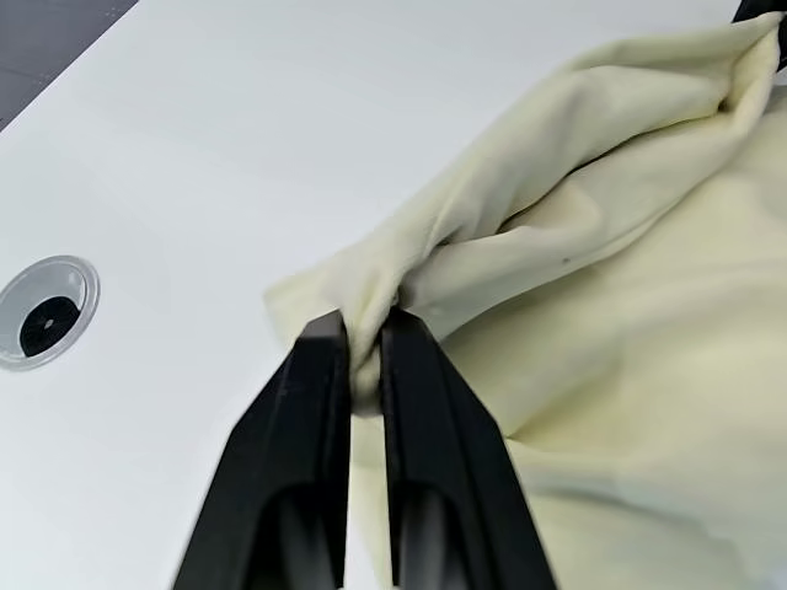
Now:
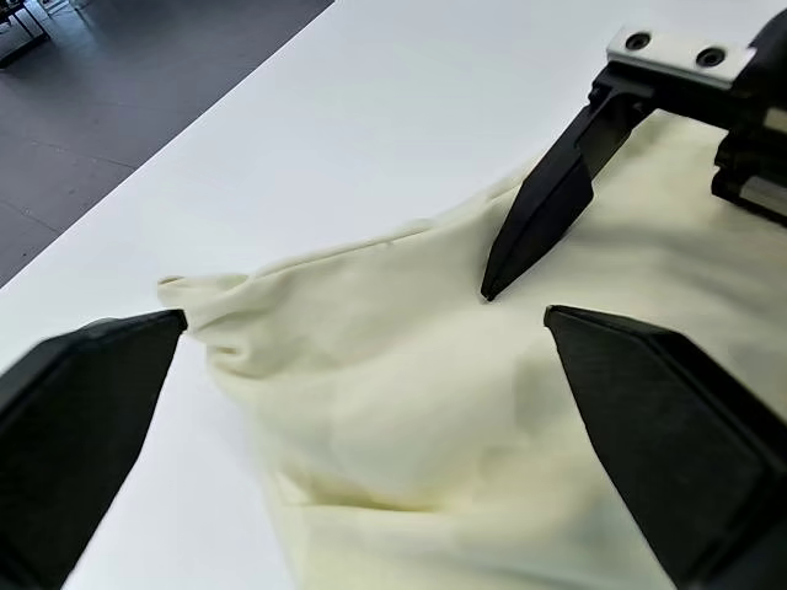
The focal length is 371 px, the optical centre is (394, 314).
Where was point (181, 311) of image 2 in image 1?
moved
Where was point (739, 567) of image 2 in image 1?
on the gripper
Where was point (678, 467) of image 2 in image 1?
on the gripper
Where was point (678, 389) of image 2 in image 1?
on the gripper
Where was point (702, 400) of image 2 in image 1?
on the gripper
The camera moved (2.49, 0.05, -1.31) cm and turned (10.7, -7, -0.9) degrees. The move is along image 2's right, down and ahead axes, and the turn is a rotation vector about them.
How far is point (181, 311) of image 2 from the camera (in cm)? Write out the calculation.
Match in image 1: it moved, so can't triangulate
Estimated depth: about 9.8 cm
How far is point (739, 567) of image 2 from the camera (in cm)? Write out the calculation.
Match in image 1: it moves with the camera, so can't triangulate
Estimated depth: about 4.5 cm
